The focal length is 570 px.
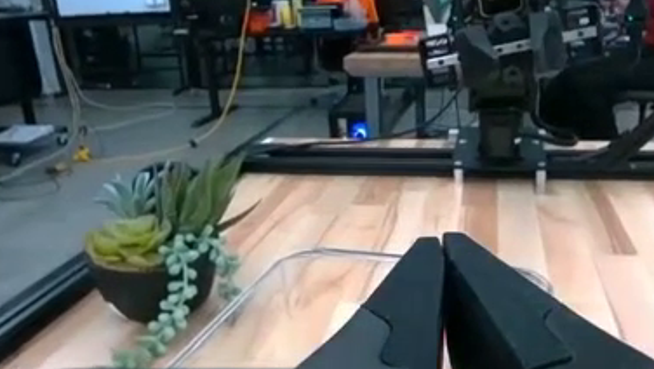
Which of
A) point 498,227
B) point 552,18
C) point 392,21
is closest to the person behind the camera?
point 552,18

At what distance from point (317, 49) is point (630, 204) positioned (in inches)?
126.42

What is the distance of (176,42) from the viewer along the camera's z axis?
4.409 metres

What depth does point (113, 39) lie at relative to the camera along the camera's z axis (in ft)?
14.879

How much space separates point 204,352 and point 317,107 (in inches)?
145.71

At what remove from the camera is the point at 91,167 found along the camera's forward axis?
364.6 cm

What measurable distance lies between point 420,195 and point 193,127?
11.604 feet

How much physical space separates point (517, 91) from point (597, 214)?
180mm

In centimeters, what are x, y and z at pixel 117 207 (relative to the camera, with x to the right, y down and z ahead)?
(-17.0, 1.9, 48.2)

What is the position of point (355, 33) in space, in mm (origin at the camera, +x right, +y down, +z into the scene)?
(177, -897, 3327)

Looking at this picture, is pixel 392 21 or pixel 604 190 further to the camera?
pixel 392 21

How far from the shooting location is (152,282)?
43.3cm

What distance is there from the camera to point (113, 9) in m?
3.570

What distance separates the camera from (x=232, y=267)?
459mm

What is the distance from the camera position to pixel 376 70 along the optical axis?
207.0 cm

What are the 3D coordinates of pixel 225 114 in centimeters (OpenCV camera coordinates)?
(-69.8, -49.6, 401.9)

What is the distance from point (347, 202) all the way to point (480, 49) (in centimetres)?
24.9

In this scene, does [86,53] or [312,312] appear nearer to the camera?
[312,312]

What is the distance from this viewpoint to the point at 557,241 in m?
0.536

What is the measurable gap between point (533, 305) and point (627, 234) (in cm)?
53.8

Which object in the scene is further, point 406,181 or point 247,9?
point 247,9

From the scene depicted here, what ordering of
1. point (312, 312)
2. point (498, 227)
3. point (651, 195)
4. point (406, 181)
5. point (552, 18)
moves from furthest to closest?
point (406, 181) > point (651, 195) > point (498, 227) > point (552, 18) > point (312, 312)

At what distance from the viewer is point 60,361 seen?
43.2cm
